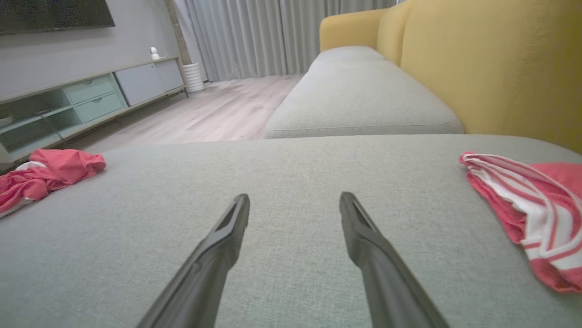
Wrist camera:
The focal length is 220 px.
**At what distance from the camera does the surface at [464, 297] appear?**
I'd say 17.2 cm.

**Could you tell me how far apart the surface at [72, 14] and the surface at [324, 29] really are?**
Roughly 240.4 cm.

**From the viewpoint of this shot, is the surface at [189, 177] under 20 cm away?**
no

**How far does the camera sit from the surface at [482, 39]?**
It's about 52.4 cm away.

